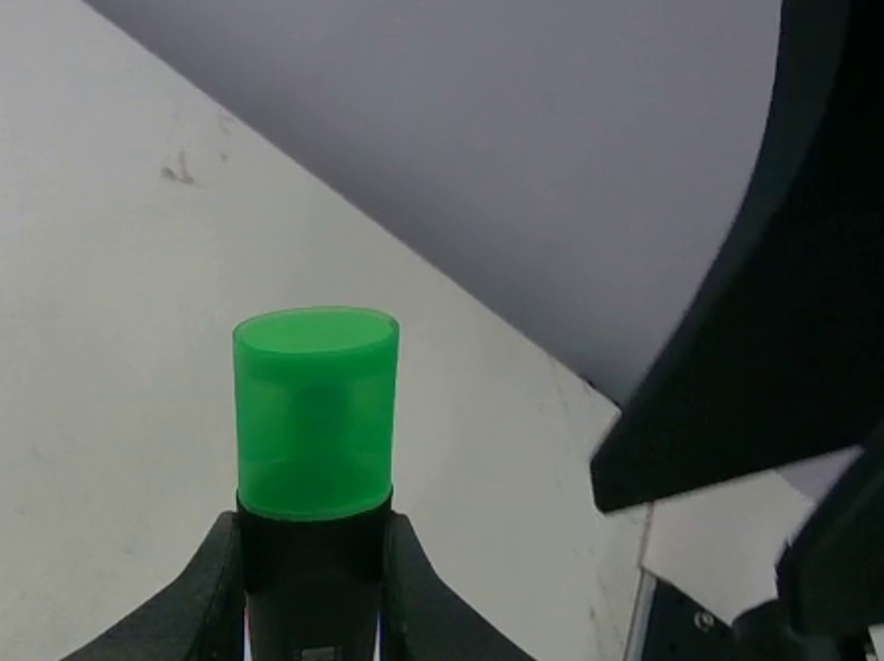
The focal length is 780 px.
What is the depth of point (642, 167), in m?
0.57
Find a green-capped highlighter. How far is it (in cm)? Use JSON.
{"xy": [314, 370], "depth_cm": 11.4}
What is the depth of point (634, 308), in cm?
64.6
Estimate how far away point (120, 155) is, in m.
0.54
